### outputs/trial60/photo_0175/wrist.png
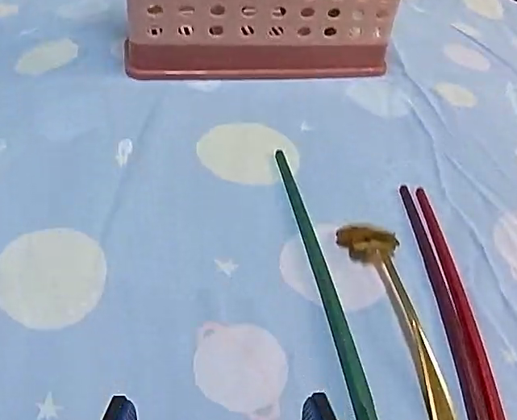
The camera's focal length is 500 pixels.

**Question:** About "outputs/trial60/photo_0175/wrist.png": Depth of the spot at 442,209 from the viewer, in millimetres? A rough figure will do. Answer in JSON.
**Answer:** {"result_mm": 249}

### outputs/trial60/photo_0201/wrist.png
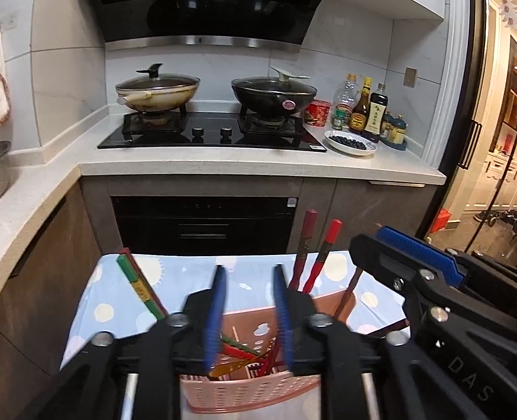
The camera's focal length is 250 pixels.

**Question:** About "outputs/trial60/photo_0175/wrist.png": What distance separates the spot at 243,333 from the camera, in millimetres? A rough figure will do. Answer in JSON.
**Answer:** {"result_mm": 184}

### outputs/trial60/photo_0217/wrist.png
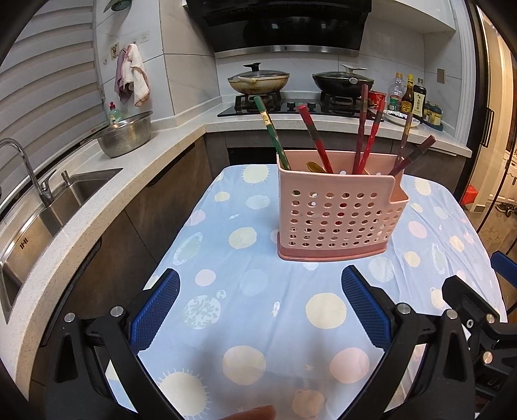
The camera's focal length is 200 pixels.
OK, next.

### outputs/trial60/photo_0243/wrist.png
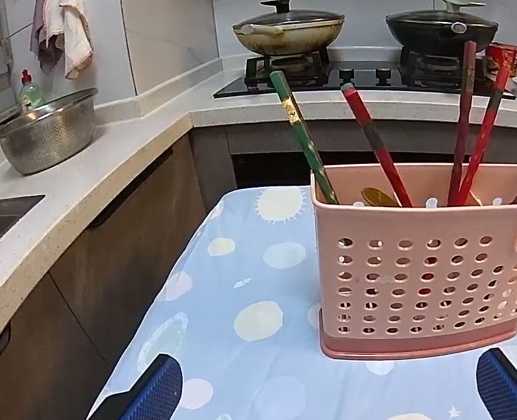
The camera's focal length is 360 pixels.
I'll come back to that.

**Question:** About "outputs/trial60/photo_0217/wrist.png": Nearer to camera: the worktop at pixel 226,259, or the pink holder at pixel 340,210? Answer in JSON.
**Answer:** {"result": "pink holder"}

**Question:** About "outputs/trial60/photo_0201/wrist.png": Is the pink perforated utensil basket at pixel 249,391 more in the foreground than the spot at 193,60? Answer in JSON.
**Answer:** {"result": true}

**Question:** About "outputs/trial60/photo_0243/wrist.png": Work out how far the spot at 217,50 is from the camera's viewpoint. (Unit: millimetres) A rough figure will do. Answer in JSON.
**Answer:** {"result_mm": 1311}

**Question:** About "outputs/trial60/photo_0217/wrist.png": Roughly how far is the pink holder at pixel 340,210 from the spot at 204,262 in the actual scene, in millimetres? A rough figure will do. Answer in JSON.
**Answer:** {"result_mm": 209}

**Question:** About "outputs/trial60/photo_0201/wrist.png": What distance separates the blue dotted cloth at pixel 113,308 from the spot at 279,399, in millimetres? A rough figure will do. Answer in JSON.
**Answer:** {"result_mm": 274}

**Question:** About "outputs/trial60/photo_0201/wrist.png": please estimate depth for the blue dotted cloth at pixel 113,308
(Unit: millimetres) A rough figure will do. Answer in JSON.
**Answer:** {"result_mm": 325}

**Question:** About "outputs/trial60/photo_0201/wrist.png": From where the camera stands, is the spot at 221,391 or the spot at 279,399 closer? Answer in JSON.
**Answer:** {"result": "spot at 221,391"}

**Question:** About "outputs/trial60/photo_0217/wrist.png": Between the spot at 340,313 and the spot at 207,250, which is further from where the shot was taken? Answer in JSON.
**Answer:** {"result": "spot at 207,250"}

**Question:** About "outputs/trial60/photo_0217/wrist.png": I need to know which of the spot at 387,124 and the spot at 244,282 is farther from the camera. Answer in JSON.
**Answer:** {"result": "spot at 387,124"}

